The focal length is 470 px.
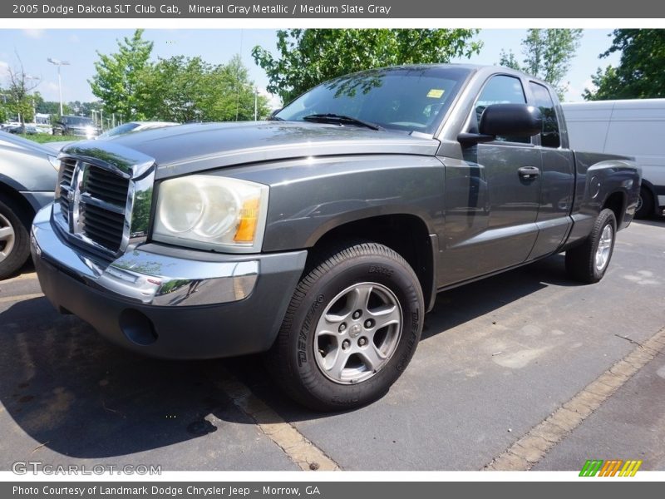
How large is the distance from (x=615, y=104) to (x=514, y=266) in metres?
9.46

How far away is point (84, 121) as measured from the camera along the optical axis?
28531mm

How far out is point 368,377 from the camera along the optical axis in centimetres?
244

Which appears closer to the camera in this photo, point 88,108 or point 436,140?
point 436,140

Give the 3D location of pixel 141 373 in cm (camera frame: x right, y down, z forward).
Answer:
(-107, 70, 266)

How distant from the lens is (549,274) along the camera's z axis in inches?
208

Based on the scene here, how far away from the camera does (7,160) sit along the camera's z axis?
3.99 metres

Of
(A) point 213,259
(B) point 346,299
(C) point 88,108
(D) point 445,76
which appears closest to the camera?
(A) point 213,259

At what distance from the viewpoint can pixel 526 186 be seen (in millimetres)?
3311

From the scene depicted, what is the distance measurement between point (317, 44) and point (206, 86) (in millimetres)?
13520

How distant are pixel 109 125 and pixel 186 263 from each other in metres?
33.7

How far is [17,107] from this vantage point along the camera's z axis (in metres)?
28.7

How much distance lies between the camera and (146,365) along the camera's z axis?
2.75m

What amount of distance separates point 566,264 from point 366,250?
349 cm

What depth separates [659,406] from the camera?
2666 millimetres

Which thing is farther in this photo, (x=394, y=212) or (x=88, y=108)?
(x=88, y=108)

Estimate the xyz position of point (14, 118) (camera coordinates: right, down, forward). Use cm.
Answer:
(-2583, -1064, 3853)

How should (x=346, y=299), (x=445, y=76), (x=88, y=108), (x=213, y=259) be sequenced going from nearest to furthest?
(x=213, y=259) < (x=346, y=299) < (x=445, y=76) < (x=88, y=108)

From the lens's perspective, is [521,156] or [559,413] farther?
[521,156]

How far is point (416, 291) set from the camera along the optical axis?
250 centimetres

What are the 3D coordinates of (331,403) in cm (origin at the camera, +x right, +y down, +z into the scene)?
(-1, 76, 232)

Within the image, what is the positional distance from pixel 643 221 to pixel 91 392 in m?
11.7

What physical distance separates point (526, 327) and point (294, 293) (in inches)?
92.9
